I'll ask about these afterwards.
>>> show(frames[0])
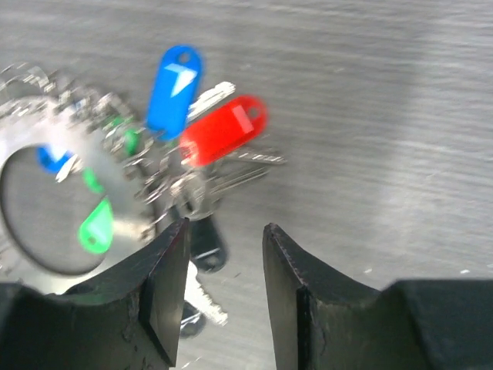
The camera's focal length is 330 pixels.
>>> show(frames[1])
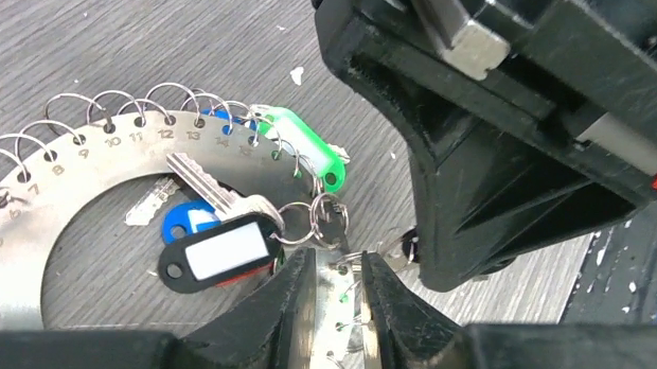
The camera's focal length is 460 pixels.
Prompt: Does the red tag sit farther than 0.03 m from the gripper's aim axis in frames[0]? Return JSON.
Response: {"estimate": false}

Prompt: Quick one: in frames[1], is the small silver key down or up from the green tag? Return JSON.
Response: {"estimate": "down"}

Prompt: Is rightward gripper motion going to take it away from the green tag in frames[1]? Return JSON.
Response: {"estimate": true}

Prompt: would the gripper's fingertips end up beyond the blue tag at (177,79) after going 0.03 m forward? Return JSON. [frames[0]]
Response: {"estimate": false}

